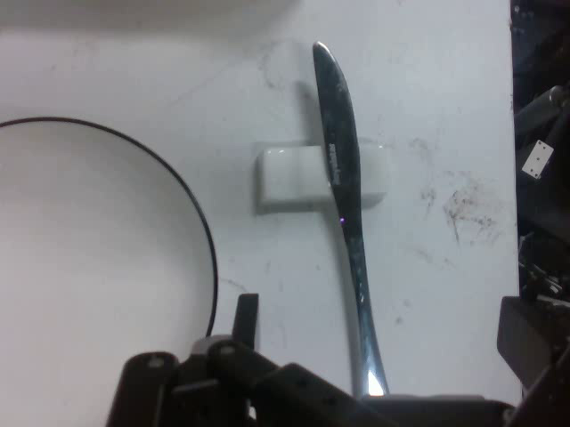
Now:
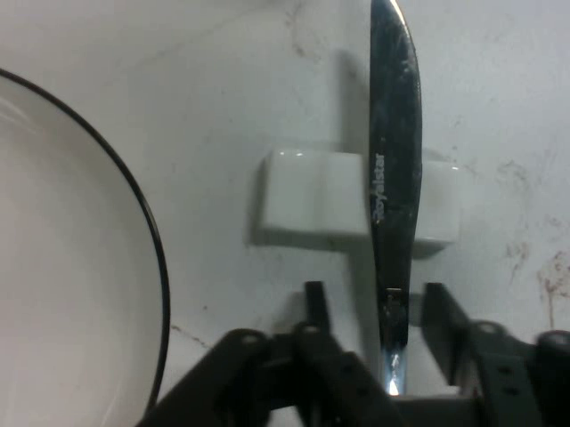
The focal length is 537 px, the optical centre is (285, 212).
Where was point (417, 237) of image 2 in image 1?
[362, 194]
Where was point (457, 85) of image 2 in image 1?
[375, 94]
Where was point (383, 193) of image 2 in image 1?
[337, 168]
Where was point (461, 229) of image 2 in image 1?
[391, 186]
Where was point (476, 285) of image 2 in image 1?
[405, 220]
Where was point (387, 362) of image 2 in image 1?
[355, 275]
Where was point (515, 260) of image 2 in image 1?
[427, 200]
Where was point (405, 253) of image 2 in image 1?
[357, 205]
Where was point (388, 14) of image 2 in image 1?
[324, 56]
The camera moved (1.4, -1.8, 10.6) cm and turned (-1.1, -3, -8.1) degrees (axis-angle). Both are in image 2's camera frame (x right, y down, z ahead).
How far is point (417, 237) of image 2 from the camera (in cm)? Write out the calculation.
Same point in image 1: (362, 194)
Lens distortion: small
Without the rotation = (362, 194) rotated by (1.1, 3, 8.1) degrees = (393, 197)
Disparity in y = 197 - 237 = -40 px
Pixels from centre = 197 - 212 = -15 px
Depth = (focal length × move down - pixels from centre × move ahead) / disparity = (537 × (-1.8) - (-15) × 10.6) / (-40) = (-966.6 - (-159)) / (-40) = -807.6 / (-40) = 20.2 cm
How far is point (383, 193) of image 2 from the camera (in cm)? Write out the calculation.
Same point in image 1: (337, 168)
Lens distortion: small
Without the rotation = (337, 168) rotated by (1.1, 3, 8.1) degrees = (372, 167)
Disparity in y = 167 - 193 = -26 px
Pixels from centre = 167 - 212 = -45 px
Depth = (focal length × move down - pixels from centre × move ahead) / disparity = (537 × (-1.8) - (-45) × 10.6) / (-26) = (-966.6 - (-477)) / (-26) = -489.6 / (-26) = 18.8 cm
